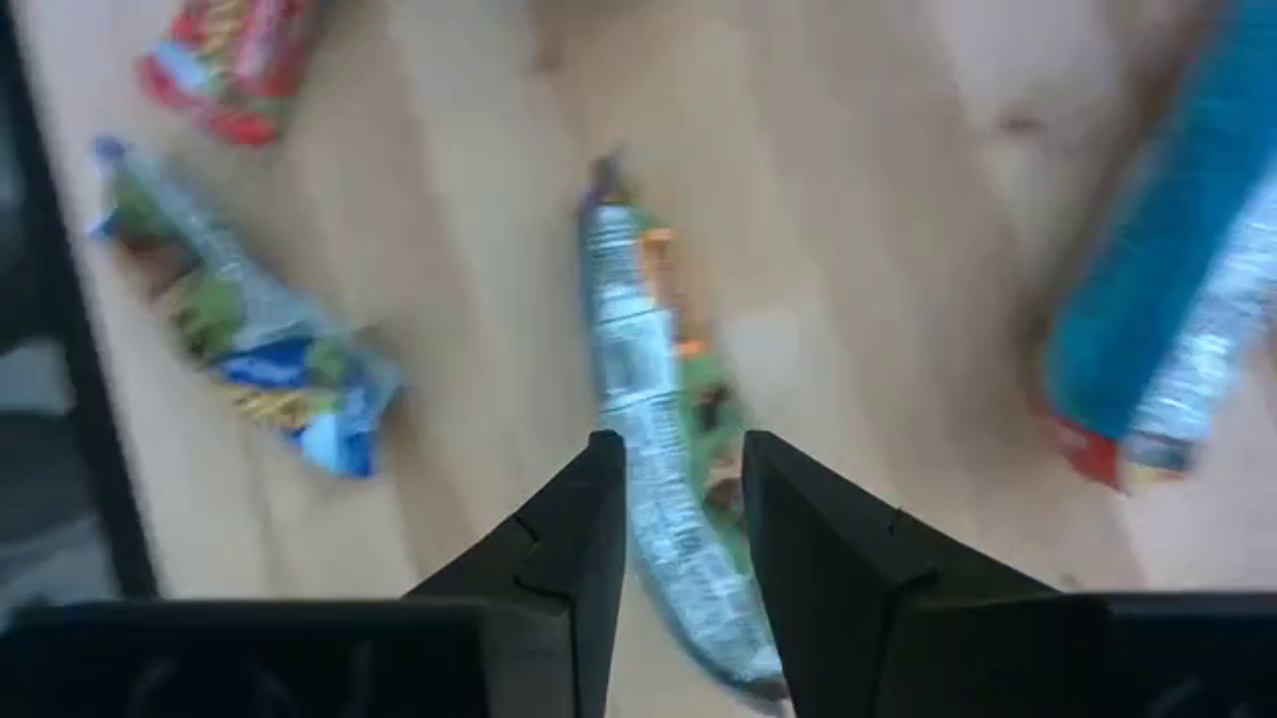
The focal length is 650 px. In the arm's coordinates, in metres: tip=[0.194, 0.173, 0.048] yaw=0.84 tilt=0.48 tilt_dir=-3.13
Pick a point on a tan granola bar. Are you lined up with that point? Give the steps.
Tan granola bar: at (659, 489)
Going straight down, the gripper lands at: (753, 426)
Error right in the picture ≈ -0.017 m
Error up in the picture ≈ -0.013 m
Picture right, in the arm's axes = (cos(yaw), sin(yaw)) = (cos(0.84), sin(0.84)) = (0.667, 0.745)
Picture up, in the arm's axes = (-sin(yaw), cos(yaw)) = (-0.745, 0.667)
Move = error right × picture right + error up × picture up = -0.017 × (0.667, 0.745) + (-0.013) × (-0.745, 0.667) = (-0.002, -0.021) m
Goal = tip + move = (0.194, 0.173) + (-0.002, -0.021) = (0.192, 0.152) m
Length of the move = √((-0.002)² + (-0.021)²) = 0.021 m
Lined up (within 0.02 m)? 0.021 ≥ 0.02, so no
